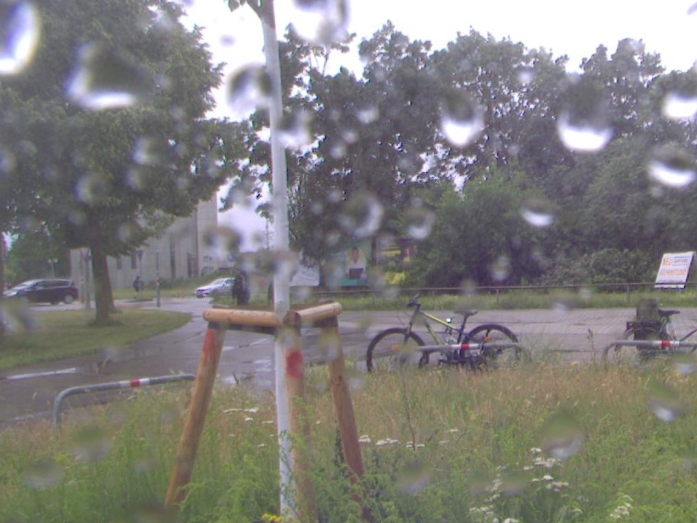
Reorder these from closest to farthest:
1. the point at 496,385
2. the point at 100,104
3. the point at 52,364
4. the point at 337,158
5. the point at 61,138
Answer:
the point at 496,385
the point at 52,364
the point at 61,138
the point at 100,104
the point at 337,158

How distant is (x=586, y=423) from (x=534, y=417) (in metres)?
0.40

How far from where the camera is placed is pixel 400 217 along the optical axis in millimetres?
48142

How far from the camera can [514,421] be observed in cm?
640

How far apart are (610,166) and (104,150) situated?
33839 mm

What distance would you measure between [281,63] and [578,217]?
42.0 metres

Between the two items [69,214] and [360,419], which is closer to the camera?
[360,419]

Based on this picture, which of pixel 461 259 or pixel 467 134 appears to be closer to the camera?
pixel 461 259

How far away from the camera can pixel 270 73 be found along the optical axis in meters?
3.50

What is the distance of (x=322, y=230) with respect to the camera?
5095 centimetres

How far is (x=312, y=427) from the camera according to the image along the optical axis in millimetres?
6365

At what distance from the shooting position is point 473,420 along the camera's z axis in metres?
5.78

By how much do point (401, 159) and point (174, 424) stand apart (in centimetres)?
4986

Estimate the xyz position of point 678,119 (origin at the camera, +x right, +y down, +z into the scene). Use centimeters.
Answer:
(1722, -723, 4153)

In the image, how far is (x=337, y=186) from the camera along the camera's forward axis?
49.9 metres

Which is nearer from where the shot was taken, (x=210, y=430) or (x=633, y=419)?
(x=633, y=419)

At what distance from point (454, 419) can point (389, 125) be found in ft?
152

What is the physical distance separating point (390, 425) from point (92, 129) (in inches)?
492

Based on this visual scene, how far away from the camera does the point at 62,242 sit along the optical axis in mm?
30991

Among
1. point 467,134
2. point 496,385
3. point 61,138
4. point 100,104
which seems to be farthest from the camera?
point 467,134

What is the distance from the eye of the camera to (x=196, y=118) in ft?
92.9

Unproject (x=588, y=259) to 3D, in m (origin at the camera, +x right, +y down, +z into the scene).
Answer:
(11.80, -0.13, 39.63)

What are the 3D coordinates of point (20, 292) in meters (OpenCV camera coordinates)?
(-19.84, 1.96, 56.24)
